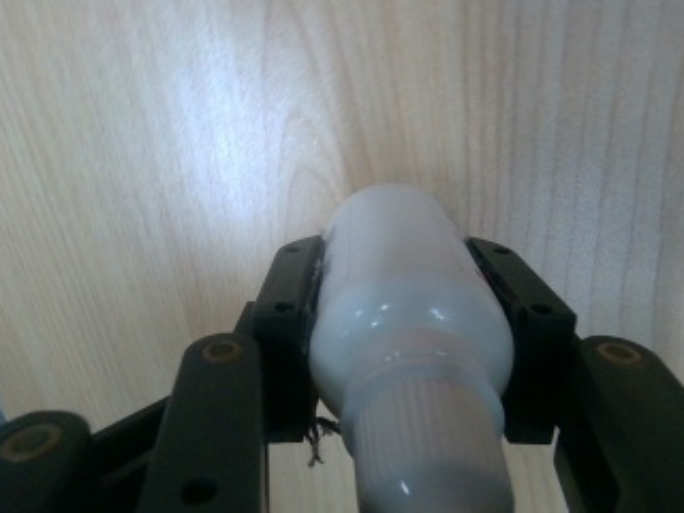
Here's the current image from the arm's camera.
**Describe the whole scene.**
A white bottle with a ribbed cap is held between the two black jaws of a gripper, with its cap toward the camera. Behind it is a pale surface with a wood-grain pattern, and a bright patch of reflected light shows on its upper left. A few dark strands hang near the left jaw.

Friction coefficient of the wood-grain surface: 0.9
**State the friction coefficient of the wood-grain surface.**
0.9

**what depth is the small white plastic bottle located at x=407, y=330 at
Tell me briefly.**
Its depth is about 68 mm.

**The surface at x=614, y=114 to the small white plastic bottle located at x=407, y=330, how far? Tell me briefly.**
Somewhere around 96 mm.

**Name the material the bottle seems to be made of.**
Plastic

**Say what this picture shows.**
A black two-fingered gripper is holding a white bottle with a ribbed cap in front of a light wood-grain surface.

